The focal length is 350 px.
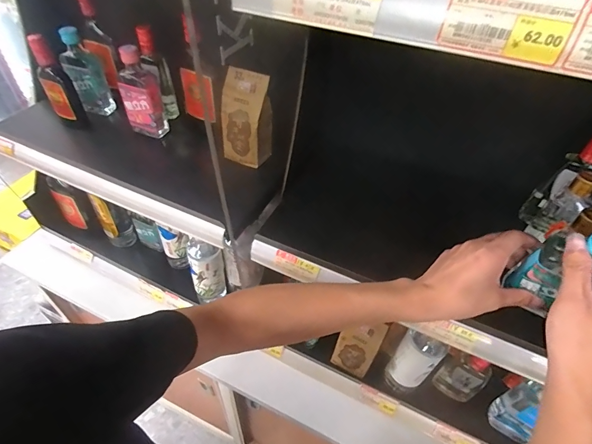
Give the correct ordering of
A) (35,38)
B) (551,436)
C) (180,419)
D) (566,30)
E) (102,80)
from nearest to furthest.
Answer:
(566,30), (551,436), (35,38), (102,80), (180,419)

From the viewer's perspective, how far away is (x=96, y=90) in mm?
642

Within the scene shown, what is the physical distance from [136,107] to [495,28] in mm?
557

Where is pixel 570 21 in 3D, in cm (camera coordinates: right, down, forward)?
(15.5, -11.3, 20.8)

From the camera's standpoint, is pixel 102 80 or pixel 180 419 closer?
pixel 102 80

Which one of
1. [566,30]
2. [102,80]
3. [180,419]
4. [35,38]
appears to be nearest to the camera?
[566,30]

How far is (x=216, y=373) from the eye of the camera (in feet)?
2.207

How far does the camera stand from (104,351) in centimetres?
27.1

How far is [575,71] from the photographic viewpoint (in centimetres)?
21.5

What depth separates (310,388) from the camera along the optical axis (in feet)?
2.235

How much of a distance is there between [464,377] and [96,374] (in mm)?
568

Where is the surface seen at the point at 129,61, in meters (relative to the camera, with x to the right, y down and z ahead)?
(-0.264, -0.253, 0.556)

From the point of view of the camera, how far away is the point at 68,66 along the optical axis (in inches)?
24.39

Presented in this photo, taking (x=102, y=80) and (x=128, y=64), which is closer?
(x=128, y=64)

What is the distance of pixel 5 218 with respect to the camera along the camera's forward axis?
2.873ft

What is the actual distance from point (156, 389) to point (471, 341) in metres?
0.352

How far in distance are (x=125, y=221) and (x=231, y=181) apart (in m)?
0.370

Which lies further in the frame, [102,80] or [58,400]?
[102,80]

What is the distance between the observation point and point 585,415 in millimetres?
291

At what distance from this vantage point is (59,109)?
2.048 ft

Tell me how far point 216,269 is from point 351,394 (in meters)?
0.345

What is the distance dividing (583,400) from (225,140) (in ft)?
1.771

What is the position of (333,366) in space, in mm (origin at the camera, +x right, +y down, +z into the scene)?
(71, 277, 674)
